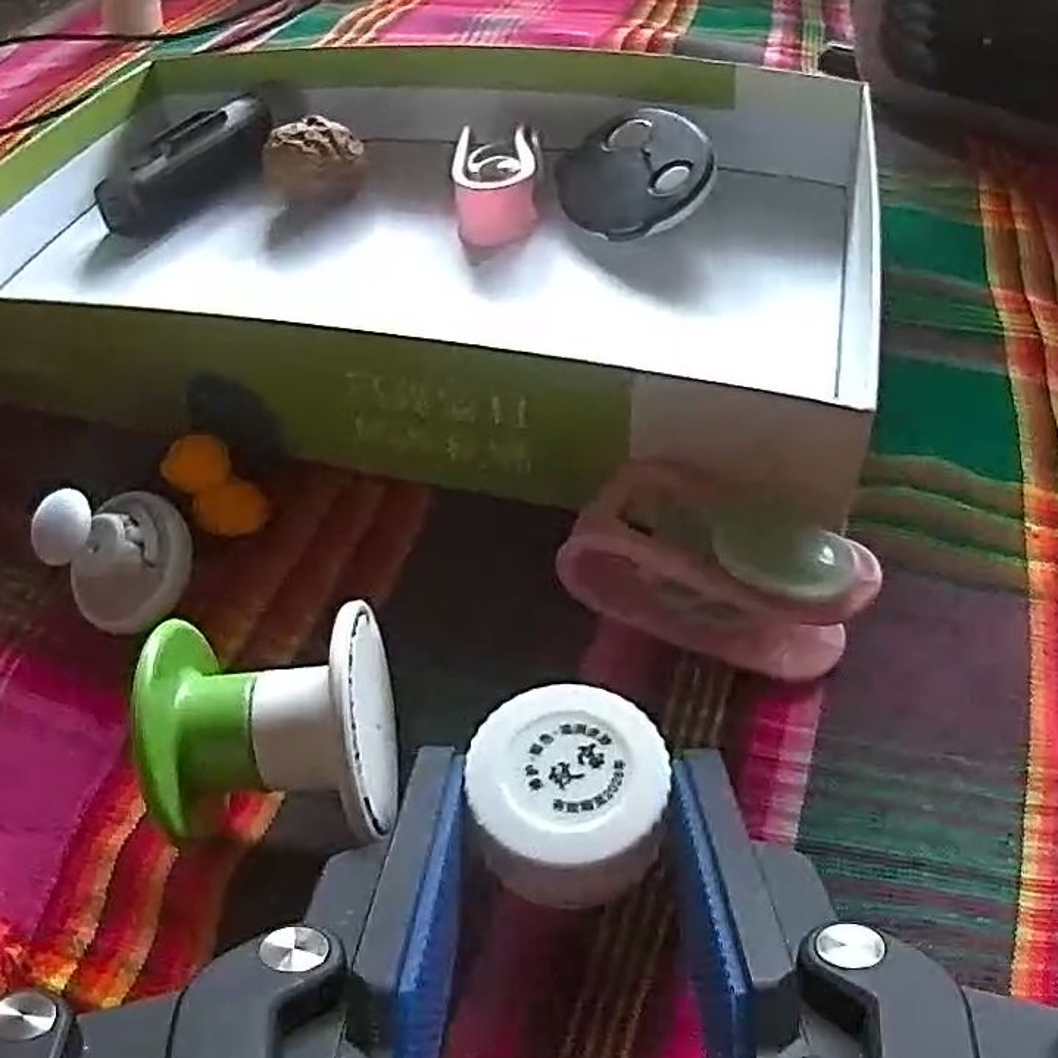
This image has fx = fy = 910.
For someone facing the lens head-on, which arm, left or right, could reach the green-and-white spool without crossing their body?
right
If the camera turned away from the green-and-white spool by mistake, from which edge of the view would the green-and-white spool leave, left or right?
left
